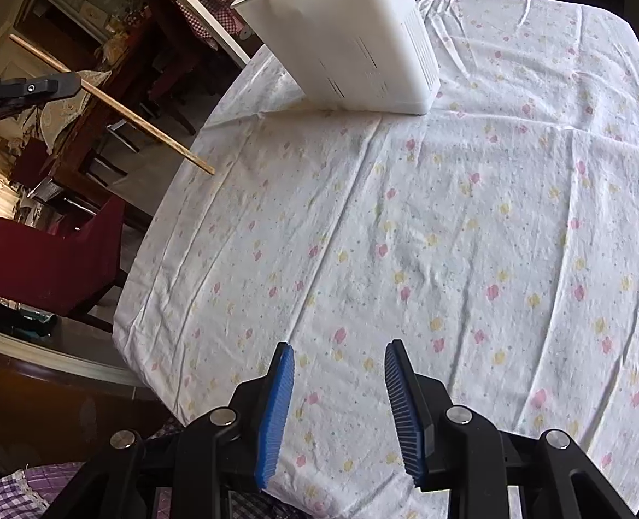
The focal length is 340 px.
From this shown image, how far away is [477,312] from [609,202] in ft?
0.43

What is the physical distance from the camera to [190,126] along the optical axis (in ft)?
6.84

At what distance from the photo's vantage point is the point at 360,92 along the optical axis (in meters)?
0.29

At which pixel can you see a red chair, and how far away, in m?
(53, 261), 1.336 m

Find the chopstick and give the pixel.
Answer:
[136, 119]

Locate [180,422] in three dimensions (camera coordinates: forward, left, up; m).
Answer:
(0.282, 0.138, -0.157)

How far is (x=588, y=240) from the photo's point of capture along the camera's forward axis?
0.17m

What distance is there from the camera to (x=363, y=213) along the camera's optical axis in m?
0.27

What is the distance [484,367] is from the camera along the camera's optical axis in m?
0.18

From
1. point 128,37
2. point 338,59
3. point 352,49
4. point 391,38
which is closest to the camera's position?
point 391,38

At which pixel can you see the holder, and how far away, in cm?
(353, 37), 22.1 cm

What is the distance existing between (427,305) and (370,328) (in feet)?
0.14

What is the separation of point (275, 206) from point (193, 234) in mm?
119

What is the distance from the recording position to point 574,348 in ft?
0.51

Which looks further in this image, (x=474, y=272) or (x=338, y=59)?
(x=338, y=59)

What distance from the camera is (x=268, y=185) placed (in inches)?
13.49

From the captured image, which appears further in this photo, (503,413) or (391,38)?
(391,38)

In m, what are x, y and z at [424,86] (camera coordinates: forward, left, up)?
(0.252, -0.088, 0.150)

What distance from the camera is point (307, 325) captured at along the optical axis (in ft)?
0.84

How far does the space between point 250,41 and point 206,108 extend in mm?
1201
